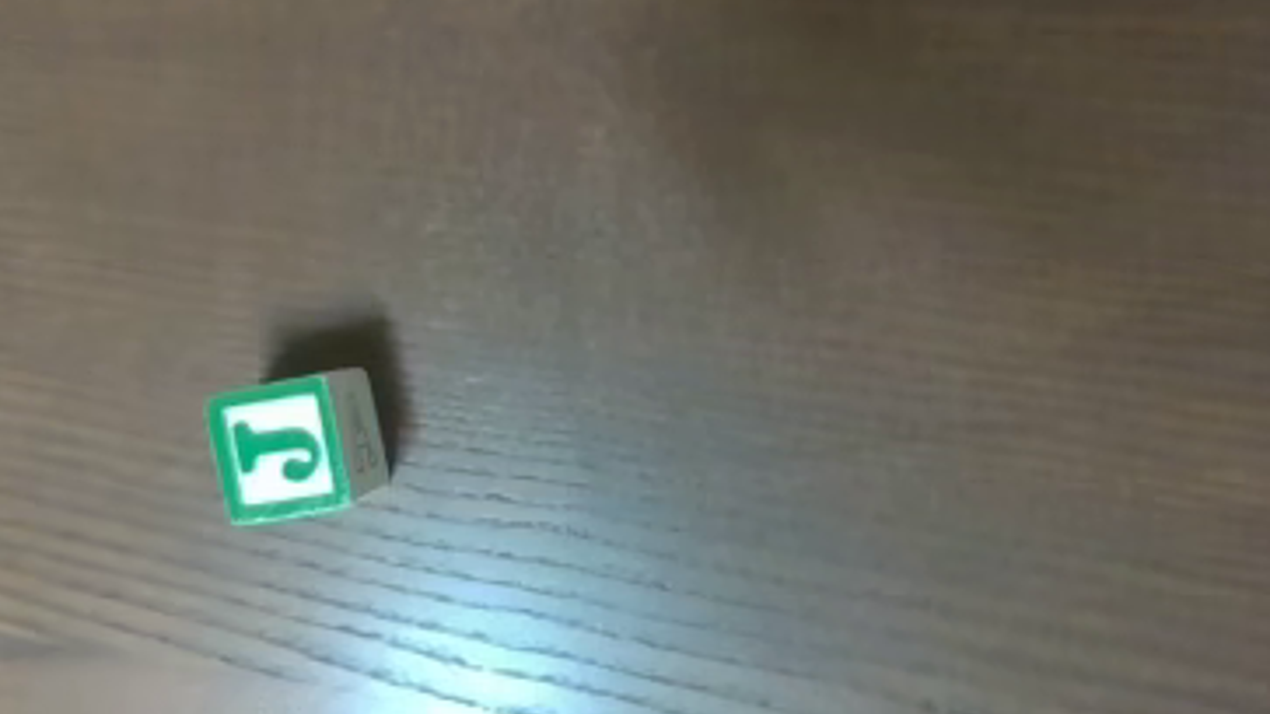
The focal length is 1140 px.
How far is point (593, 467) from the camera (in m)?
0.27
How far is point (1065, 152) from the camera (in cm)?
24.1
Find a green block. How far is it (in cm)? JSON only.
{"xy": [292, 425], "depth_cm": 24.5}
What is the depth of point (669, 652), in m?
0.27
